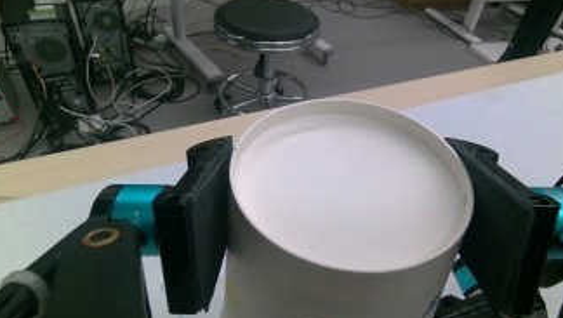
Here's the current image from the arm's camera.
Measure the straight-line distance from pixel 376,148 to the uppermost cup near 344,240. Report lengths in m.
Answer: 0.032
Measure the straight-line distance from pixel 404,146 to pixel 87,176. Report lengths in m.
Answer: 0.327
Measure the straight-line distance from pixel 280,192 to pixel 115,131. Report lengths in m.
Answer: 1.357
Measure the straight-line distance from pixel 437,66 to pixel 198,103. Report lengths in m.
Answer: 1.230
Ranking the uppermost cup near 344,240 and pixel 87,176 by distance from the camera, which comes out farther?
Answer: pixel 87,176
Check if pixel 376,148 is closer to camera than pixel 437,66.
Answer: Yes.
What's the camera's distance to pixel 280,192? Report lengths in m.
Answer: 0.085
